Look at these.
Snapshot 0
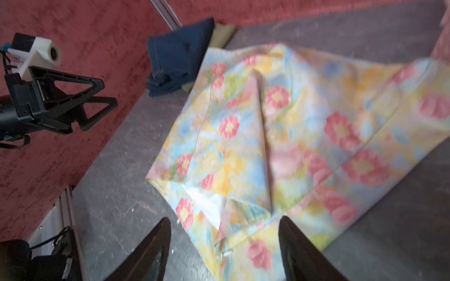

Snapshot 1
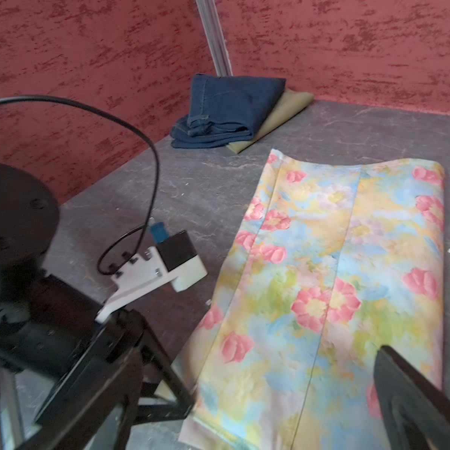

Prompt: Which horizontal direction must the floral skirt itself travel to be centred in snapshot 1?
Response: Left.

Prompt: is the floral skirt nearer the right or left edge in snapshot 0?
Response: Right.

